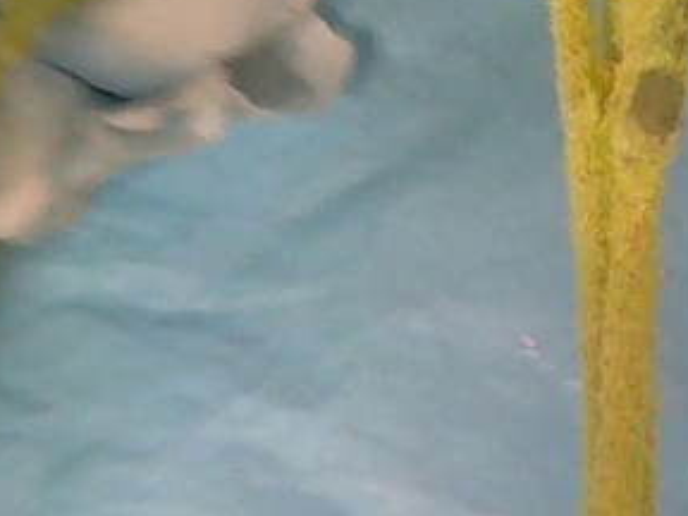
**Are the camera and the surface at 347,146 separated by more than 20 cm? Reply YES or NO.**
NO

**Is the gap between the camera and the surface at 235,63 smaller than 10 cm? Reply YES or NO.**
NO

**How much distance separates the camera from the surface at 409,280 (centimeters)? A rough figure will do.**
About 15 cm from the camera.

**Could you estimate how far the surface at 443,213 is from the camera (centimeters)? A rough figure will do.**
The camera is 15 cm from the surface at 443,213.

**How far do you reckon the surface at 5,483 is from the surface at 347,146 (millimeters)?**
Close to 70 mm.

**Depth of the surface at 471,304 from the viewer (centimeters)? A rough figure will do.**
The camera is 15 cm from the surface at 471,304.

